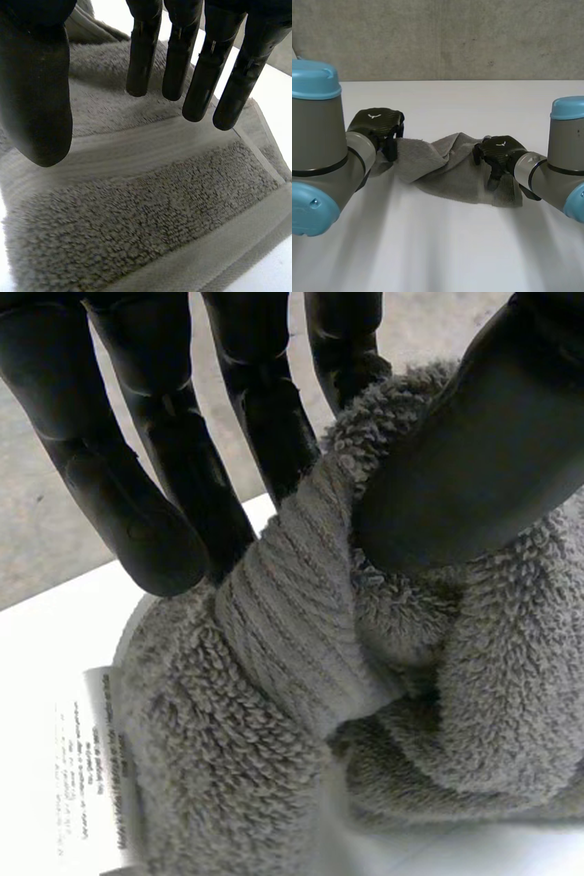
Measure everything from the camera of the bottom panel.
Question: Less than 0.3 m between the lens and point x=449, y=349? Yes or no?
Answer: No

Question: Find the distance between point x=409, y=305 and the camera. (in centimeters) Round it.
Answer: It's about 70 cm away.

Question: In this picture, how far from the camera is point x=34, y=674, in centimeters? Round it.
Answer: I'd estimate 52 cm.

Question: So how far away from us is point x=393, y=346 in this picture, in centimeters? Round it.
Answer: It's 71 cm away.

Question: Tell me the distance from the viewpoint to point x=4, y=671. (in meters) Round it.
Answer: About 0.54 m.

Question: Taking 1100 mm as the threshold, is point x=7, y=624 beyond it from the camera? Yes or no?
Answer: No

